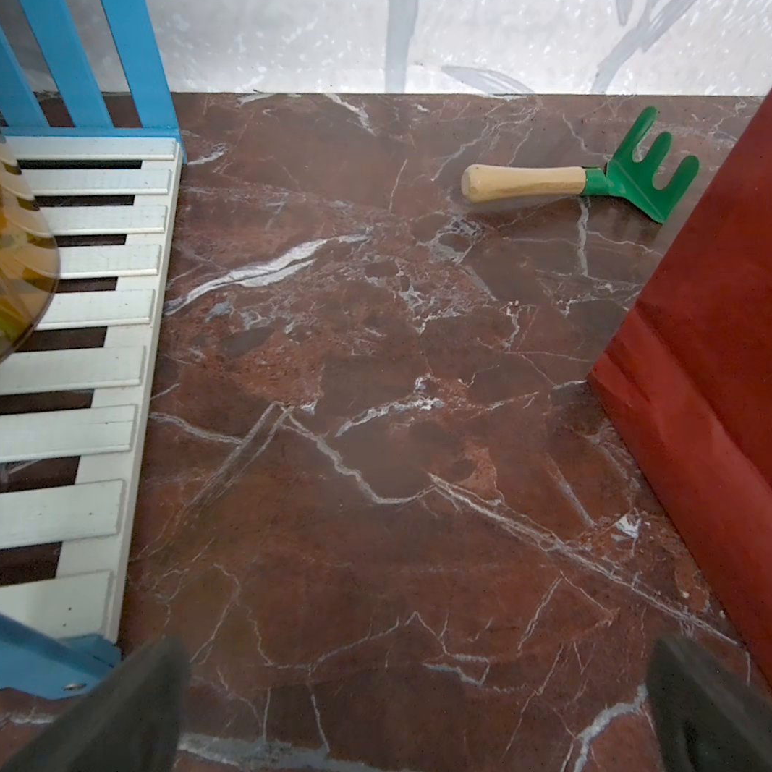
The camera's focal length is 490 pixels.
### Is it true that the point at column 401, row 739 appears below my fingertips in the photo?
yes

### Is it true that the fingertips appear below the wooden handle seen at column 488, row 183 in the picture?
yes

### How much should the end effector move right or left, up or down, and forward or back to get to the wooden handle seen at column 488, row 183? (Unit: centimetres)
right: 4.7, up: 5.6 and forward: 27.1

